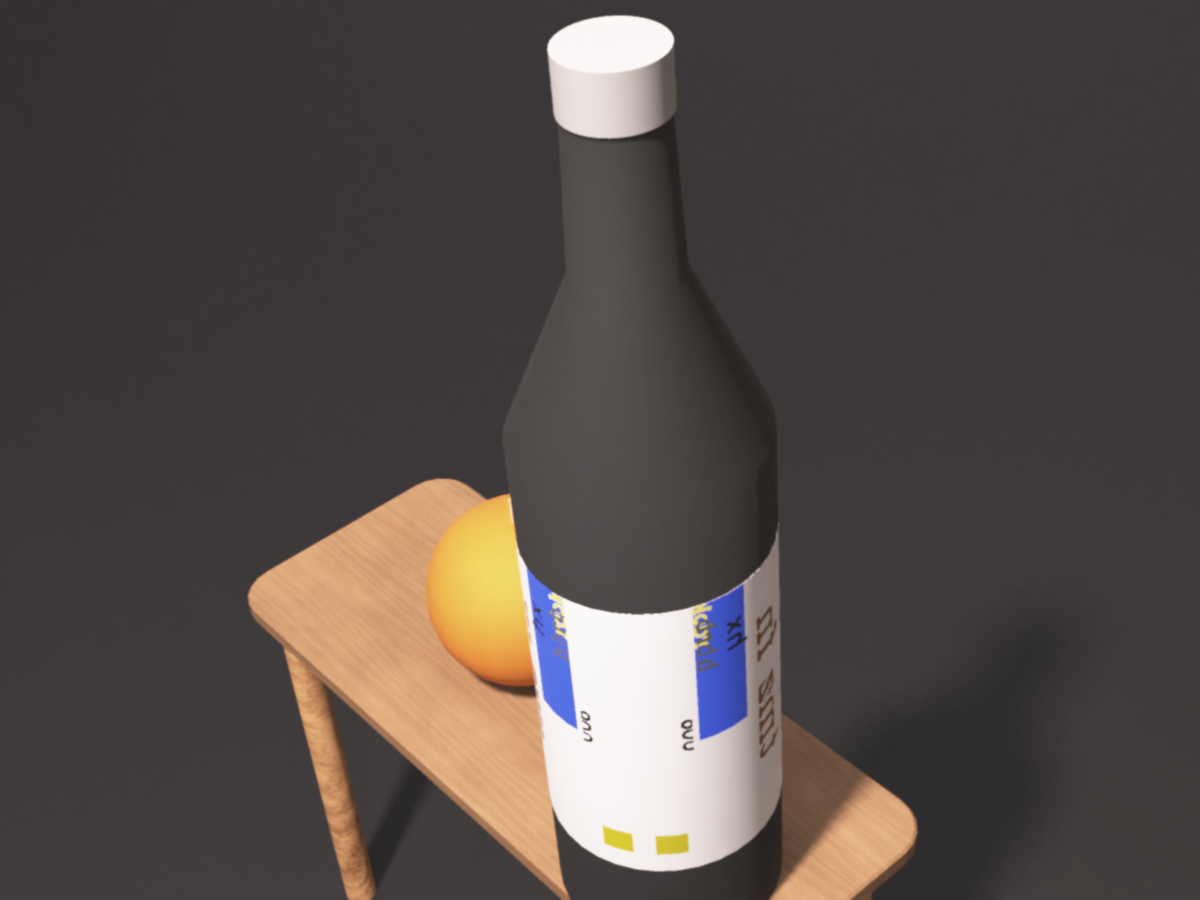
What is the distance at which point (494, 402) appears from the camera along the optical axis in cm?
112.6

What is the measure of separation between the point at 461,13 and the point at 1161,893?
1035 mm

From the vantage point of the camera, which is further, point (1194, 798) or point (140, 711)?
point (140, 711)

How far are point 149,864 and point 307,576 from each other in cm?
21.0

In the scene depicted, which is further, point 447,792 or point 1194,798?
point 1194,798

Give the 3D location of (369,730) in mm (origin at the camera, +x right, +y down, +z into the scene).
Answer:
(-117, 143, 916)

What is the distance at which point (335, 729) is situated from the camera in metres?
0.765

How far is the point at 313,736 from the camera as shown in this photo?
0.761m

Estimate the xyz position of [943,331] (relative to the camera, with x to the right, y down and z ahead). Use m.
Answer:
(0.220, -0.076, 1.151)

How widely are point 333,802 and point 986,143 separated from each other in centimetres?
77.8

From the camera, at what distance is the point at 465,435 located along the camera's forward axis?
1102 millimetres

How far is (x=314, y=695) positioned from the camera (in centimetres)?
74.6

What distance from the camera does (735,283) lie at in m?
1.212

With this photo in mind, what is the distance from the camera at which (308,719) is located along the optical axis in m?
0.755

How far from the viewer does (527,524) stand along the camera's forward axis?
0.494 meters

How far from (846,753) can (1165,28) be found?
0.828 m

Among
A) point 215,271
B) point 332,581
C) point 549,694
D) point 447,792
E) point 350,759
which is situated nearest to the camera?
point 549,694
